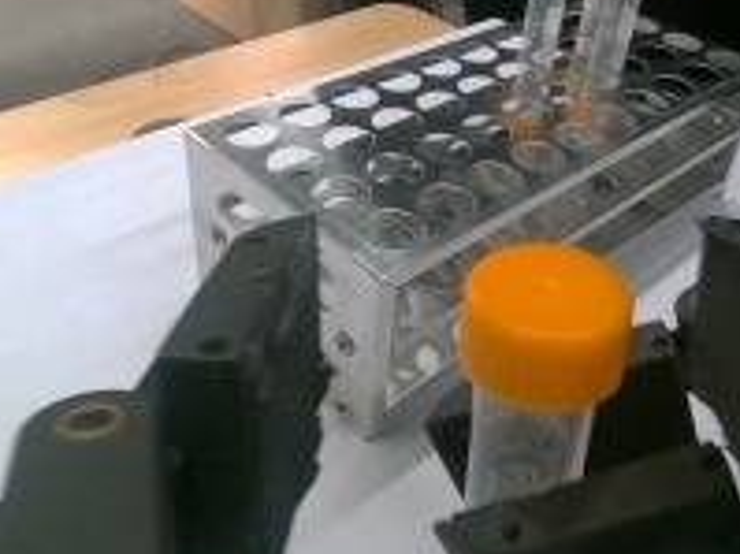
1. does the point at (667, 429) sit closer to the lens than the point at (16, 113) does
Yes
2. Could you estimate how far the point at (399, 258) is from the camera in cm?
Roughly 23.5cm from the viewpoint.
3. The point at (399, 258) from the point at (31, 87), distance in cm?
Close to 191.0cm.
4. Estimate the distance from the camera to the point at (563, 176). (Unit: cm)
Looks like 27.5cm.
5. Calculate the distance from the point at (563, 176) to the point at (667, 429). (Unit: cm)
Roughly 16.1cm.
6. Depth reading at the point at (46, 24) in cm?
It's 219.0cm away.
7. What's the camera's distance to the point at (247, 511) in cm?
7.8cm or so.
